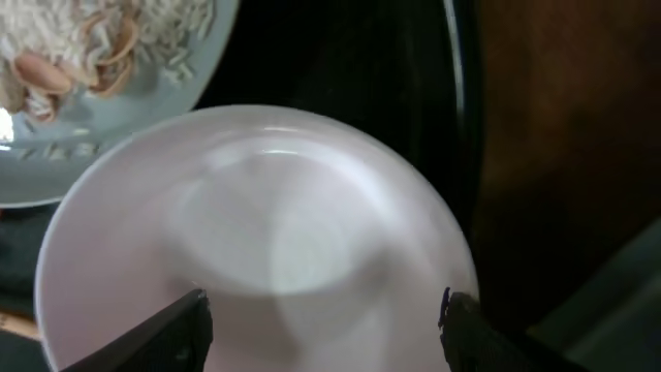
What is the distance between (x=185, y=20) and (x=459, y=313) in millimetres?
124

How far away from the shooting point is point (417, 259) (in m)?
0.115

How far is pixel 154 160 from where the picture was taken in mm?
95

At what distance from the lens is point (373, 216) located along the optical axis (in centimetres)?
12.2

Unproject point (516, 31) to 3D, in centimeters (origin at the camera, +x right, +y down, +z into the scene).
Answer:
(6.8, -5.5, 11.9)

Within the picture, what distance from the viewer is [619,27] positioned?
11.8 cm

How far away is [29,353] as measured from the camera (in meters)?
0.156

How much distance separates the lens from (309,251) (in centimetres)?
13.4

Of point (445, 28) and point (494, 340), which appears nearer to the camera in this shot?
point (494, 340)

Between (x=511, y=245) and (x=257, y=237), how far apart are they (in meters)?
0.104

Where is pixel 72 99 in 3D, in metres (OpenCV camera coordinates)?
(-0.092, -0.031, 0.119)

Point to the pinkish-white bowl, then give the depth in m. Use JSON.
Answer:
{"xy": [259, 238], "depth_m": 0.132}

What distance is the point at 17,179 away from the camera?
0.124 metres

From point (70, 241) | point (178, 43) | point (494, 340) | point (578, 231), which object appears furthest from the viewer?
point (578, 231)

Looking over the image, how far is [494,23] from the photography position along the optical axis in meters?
0.119

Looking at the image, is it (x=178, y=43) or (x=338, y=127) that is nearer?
(x=338, y=127)

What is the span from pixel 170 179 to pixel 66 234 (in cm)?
3.2

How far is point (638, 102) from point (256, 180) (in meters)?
0.144
